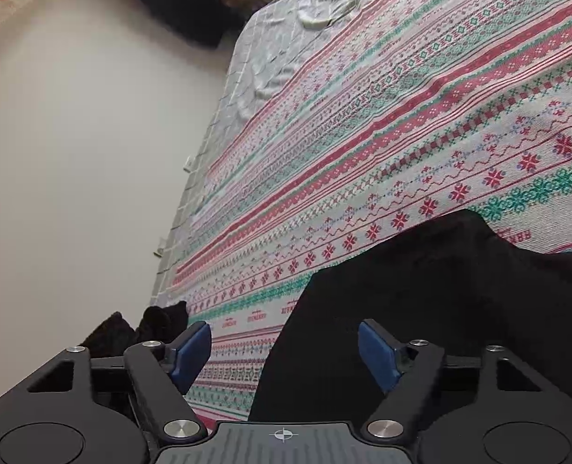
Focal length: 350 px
Operator: Depth reading at the spot at column 144, row 383, in inches? Answer in JSON.
Robot: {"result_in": 2.7}
Operator: closer to camera: the spot at column 422, row 198 or the spot at column 42, row 345? Answer in JSON.
Robot: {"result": "spot at column 422, row 198"}
Operator: From where the camera sits, does the spot at column 337, row 73 lie nearer than the spot at column 543, row 74? Answer in JSON.
Robot: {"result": false}
Operator: Is the spot at column 568, row 284 or is the spot at column 67, row 69 the farther one from the camera? Answer in JSON.
Robot: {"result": "spot at column 67, row 69"}
